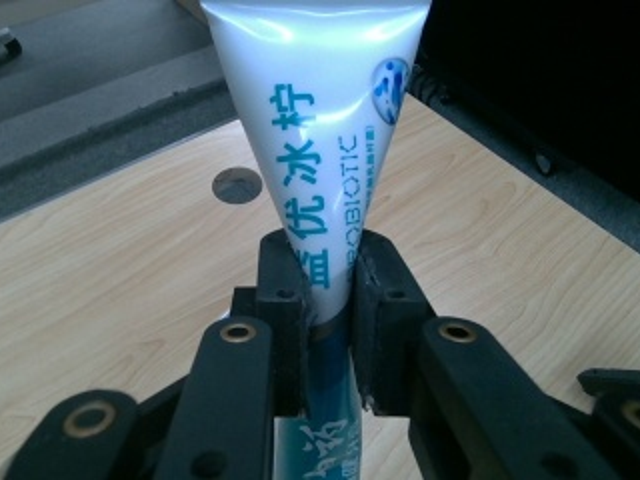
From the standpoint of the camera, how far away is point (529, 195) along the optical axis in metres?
0.45

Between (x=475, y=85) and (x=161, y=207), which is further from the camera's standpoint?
(x=475, y=85)

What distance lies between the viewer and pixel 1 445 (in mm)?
269

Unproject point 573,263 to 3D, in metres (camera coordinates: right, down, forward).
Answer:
(0.221, 0.020, 0.402)

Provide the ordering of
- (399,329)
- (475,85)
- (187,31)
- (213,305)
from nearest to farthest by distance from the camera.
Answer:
1. (399,329)
2. (213,305)
3. (475,85)
4. (187,31)

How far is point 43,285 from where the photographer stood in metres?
0.34

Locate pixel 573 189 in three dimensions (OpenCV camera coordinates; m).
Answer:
(0.785, -0.159, 1.431)

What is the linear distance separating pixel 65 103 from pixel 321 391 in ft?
5.41

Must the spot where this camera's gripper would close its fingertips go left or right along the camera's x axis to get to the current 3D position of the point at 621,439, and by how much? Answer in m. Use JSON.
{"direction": "right", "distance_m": 0.038}

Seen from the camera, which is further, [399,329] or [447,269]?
[447,269]

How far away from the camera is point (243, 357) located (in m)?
0.07

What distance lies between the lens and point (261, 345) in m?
0.07

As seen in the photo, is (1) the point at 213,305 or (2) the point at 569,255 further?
(2) the point at 569,255

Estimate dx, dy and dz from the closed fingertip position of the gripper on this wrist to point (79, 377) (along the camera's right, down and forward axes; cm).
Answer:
(-17.4, 9.3, 18.6)

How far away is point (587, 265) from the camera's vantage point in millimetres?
403

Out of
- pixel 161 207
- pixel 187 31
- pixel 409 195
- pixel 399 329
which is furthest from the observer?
pixel 187 31

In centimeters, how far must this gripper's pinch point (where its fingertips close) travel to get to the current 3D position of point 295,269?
2.7

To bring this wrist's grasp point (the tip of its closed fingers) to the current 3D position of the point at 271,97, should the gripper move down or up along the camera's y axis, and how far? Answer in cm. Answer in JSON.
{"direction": "up", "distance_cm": 3.2}

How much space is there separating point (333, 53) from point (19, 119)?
1.66 metres

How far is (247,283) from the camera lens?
35.9 centimetres

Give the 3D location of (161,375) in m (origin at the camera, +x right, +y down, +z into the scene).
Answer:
(-0.117, 0.099, 0.308)

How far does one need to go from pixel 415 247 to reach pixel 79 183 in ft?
3.82

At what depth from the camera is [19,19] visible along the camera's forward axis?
42.45 inches

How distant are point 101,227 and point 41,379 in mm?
140

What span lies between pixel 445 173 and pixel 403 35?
40.1 cm

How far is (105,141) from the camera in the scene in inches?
52.90
